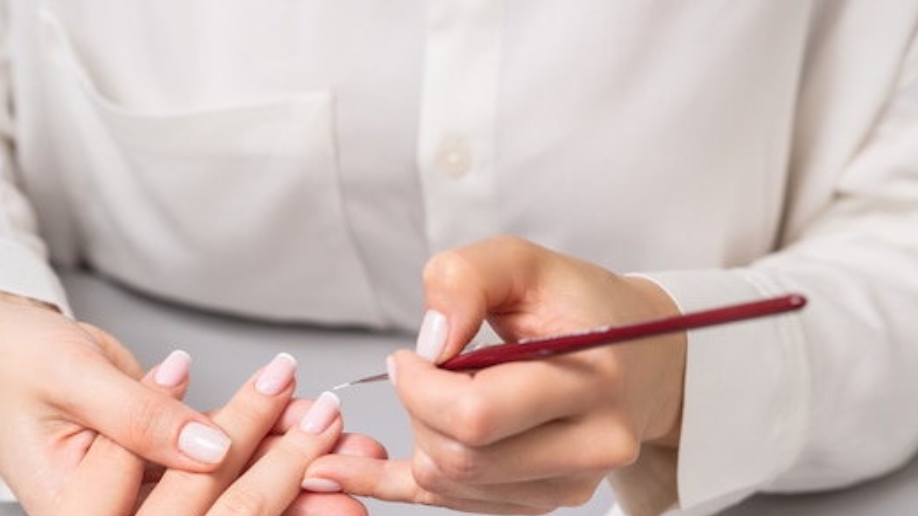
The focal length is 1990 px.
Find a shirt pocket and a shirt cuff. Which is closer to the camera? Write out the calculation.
Shirt pocket: pixel (206, 195), depth: about 88.0 cm
Shirt cuff: pixel (715, 419), depth: about 74.5 cm
Compare the depths: 74.5 < 88.0
Closer: shirt cuff
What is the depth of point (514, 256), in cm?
66.5
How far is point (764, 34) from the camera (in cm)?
78.4
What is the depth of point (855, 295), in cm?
79.4
